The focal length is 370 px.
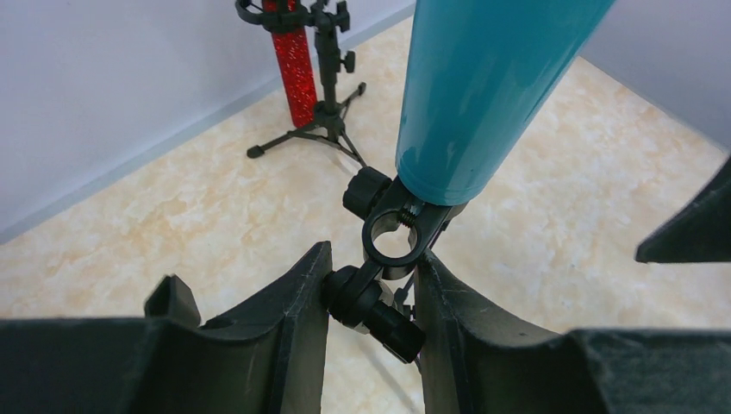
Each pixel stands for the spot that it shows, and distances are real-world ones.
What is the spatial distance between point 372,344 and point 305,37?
34.0cm

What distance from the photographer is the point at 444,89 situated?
7.9 centimetres

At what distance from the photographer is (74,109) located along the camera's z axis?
1.372ft

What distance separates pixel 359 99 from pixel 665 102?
477 millimetres

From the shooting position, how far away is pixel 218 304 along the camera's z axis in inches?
16.22

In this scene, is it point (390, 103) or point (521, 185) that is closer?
point (521, 185)

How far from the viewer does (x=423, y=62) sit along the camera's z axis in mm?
79

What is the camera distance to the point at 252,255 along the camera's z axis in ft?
1.438

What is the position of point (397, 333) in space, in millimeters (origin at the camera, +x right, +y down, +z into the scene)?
(8, 38, 113)

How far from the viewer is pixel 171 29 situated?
42.9cm

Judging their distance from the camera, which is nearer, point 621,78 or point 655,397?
point 655,397

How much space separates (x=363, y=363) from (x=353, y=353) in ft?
0.047

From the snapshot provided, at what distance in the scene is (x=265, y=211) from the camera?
465 millimetres

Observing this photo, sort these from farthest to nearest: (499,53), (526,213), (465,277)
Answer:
(526,213) > (465,277) > (499,53)

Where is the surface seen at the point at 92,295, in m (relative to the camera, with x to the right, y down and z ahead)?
(-0.311, 0.098, 0.411)

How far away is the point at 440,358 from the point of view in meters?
0.087

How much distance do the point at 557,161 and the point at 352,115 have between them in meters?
0.295

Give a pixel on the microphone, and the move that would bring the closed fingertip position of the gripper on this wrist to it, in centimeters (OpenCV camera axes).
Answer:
(482, 86), offset (2.2, -4.4, -7.4)
